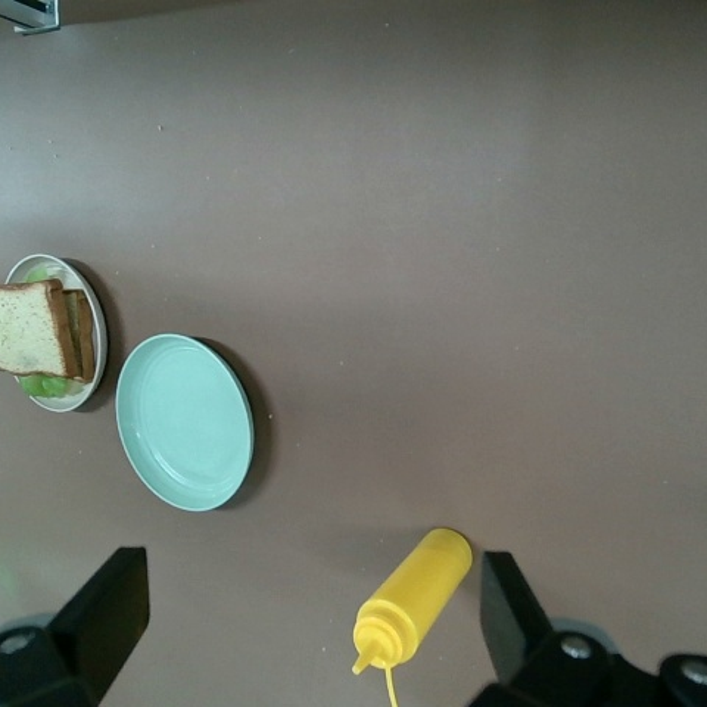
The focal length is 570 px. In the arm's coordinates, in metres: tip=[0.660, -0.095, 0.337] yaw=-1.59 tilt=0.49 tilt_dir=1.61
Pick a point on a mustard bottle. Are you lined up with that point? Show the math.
Mustard bottle: pixel (413, 595)
Spot straight below the gripper: (538, 375)
Gap right in the image ≈ -0.064 m
Gap up in the image ≈ -0.150 m
Image right, in the arm's axes = (cos(yaw), sin(yaw)) = (cos(-1.59), sin(-1.59)) = (-0.019, -1.000)
Image up, in the arm's axes = (-sin(yaw), cos(yaw)) = (1.000, -0.019)
Move = gap right × image right + gap up × image up = -0.064 × (-0.019, -1.000) + (-0.150) × (1.000, -0.019) = (-0.149, 0.067) m
Target = tip + move = (0.660, -0.095) + (-0.149, 0.067) = (0.511, -0.028) m
Distance to move = √((-0.149)² + 0.067²) = 0.163 m
Lined up (within 0.02 m)? 0.163 ≥ 0.02, so no
